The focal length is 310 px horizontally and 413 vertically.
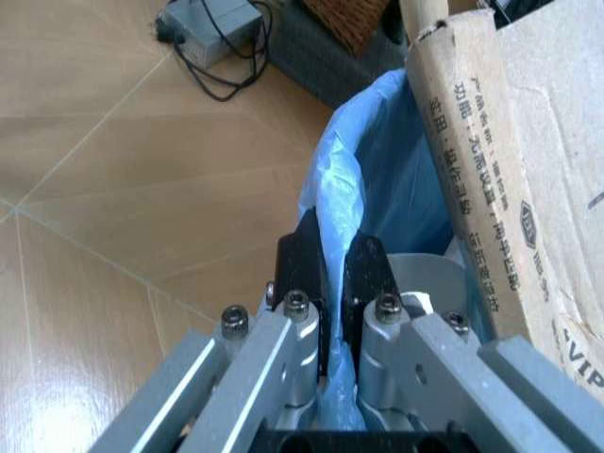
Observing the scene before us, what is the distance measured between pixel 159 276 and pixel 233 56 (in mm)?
506

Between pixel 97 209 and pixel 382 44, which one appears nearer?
pixel 97 209

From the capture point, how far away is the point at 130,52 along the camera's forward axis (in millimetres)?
654

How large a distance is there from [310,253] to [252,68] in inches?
30.62

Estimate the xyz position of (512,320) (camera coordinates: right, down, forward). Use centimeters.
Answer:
(6.2, 2.0, 8.7)

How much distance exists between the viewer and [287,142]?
28.58 inches

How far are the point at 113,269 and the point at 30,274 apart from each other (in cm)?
9.4

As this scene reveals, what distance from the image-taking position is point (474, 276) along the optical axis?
92 millimetres

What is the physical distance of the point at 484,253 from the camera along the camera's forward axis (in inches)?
3.41

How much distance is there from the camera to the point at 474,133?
0.083 meters

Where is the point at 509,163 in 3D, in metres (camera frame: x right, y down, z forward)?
(0.064, -0.015, 0.092)

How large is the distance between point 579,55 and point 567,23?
0.40 inches

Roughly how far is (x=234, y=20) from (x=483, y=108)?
822 millimetres

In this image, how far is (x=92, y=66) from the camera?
598mm

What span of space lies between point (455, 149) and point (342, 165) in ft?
0.117

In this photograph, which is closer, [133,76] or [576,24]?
[576,24]

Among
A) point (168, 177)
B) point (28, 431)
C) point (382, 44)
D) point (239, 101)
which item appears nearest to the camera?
point (28, 431)

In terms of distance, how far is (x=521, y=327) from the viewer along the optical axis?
87mm

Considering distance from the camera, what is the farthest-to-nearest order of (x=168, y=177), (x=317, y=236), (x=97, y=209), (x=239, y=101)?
(x=239, y=101), (x=168, y=177), (x=97, y=209), (x=317, y=236)

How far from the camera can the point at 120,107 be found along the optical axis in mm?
578

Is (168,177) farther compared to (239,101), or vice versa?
(239,101)

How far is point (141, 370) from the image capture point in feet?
1.320

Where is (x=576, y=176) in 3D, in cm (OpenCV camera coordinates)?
(9.9, -1.4, 10.8)
